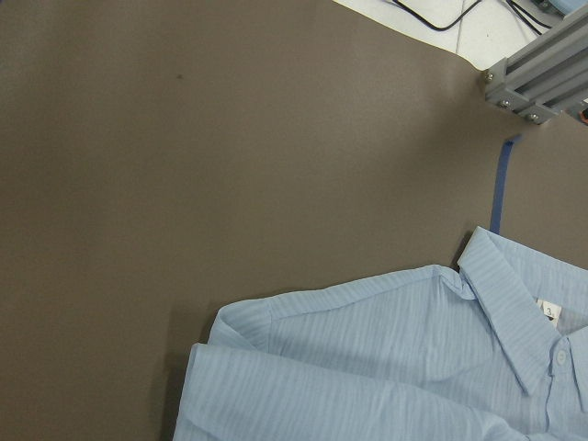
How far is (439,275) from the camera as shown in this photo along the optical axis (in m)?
0.331

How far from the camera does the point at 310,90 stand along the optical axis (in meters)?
0.328

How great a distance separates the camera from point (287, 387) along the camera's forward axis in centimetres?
26.1

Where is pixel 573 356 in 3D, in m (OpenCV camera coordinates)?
(0.236, 0.112, 0.359)

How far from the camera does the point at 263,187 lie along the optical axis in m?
0.300

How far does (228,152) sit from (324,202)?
0.078 m

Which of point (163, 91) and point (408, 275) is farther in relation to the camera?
point (408, 275)

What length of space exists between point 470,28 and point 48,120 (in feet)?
1.670

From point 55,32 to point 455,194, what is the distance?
0.314 meters

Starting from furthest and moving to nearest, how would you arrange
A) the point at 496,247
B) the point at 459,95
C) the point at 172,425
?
the point at 459,95 → the point at 496,247 → the point at 172,425

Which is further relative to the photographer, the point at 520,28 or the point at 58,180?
the point at 520,28

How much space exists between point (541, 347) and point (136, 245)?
1.067 feet

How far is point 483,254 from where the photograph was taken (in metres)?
0.344

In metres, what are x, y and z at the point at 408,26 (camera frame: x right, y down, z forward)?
(0.138, -0.238, 0.516)

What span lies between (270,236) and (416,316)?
0.126m

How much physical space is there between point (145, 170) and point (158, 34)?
0.326 ft

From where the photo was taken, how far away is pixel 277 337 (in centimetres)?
28.2

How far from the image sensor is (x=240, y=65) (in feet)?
1.025

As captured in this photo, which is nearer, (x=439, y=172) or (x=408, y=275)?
(x=408, y=275)

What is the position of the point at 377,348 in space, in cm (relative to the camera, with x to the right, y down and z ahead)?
(5.9, 8.9, 30.4)

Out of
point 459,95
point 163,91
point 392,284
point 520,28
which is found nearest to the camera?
point 163,91

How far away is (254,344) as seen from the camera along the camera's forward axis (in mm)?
278

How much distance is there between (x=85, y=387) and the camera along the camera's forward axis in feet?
0.788
